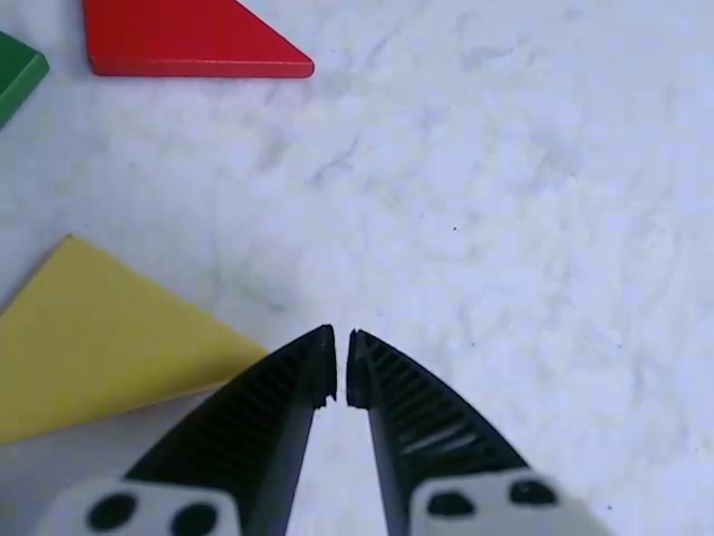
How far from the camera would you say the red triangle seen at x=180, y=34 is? 15.7 cm
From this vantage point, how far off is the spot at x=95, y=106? 15.1 cm
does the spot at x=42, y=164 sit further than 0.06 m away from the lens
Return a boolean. true
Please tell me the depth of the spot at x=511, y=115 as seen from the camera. 19.7 cm
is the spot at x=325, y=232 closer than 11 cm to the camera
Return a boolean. false
